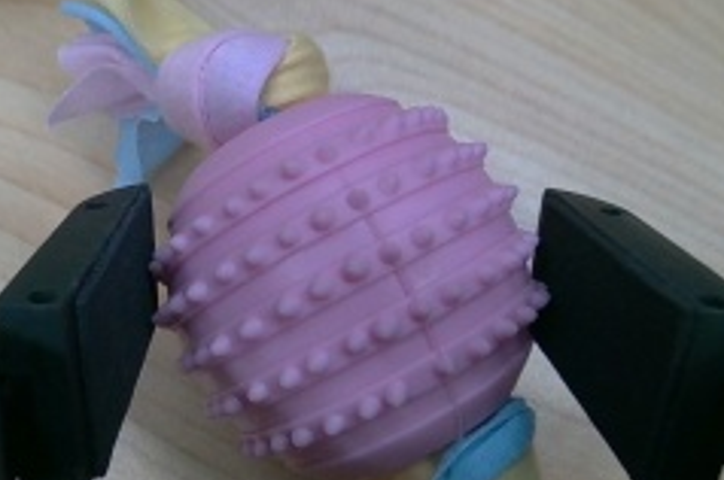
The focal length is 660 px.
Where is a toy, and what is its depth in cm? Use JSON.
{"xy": [357, 296], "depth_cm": 7.9}
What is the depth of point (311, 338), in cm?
7.9
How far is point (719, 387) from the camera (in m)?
0.070
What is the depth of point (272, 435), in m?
0.084
